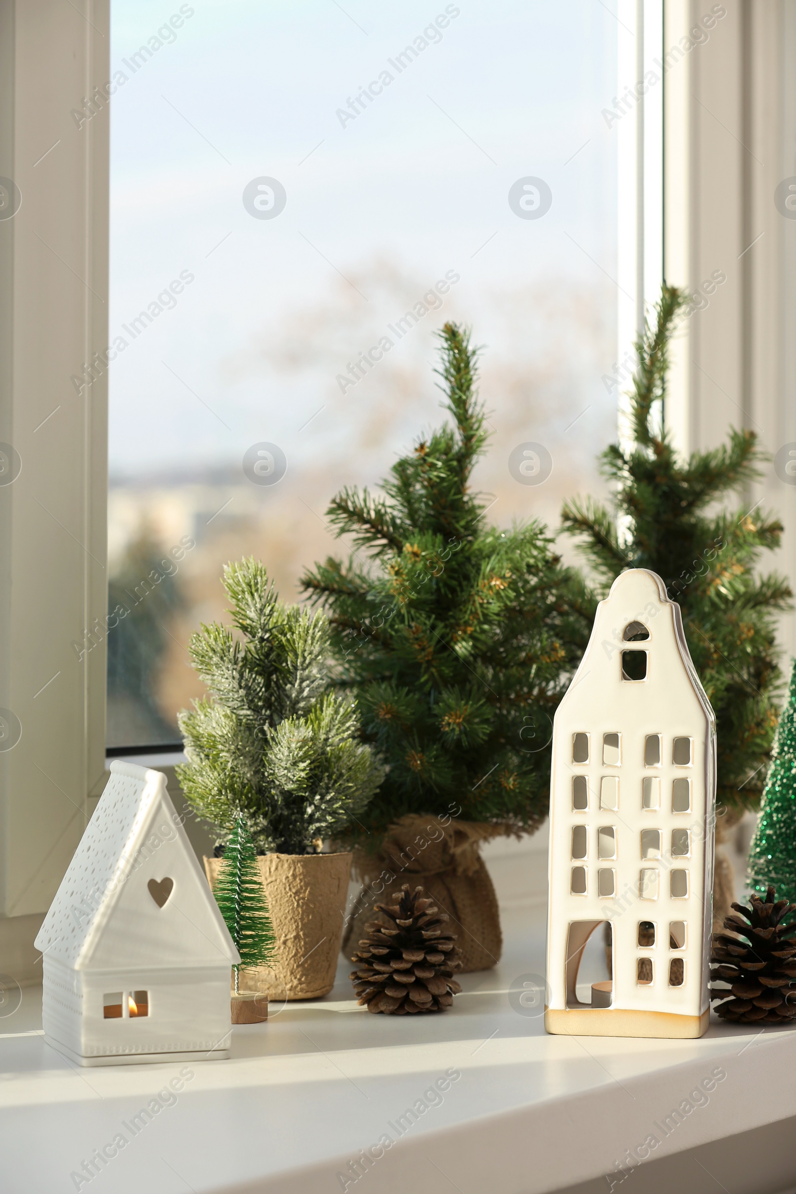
> Work out how far the tall ceramic house candle holder at column 634, row 827 is from the small potted fir tree at column 279, row 767. (in cm) Tell me briefly.
About 22.2 cm apart.
> Can you tell me whether the tall ceramic house candle holder at column 634, row 827 or the surface at column 92, row 167 is closer to the camera? Tell me briefly.
The tall ceramic house candle holder at column 634, row 827 sits closer.
> The burlap sack pot wrapper at column 439, row 880 — depth in cm? Tell me briefly.
Roughly 119.7 cm from the viewpoint.
